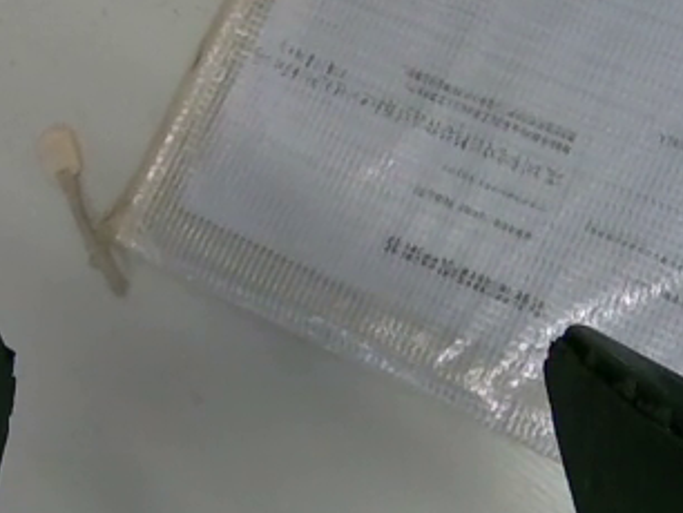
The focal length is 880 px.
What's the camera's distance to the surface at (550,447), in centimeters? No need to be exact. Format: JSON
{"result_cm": 30}
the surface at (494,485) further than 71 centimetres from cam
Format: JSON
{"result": false}
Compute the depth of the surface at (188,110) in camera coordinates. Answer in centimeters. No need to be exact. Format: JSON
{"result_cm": 33}
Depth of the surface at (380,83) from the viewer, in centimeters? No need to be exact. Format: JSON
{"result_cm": 32}
